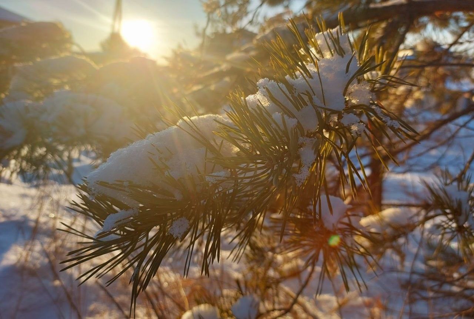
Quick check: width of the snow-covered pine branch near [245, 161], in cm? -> about 15.1 cm
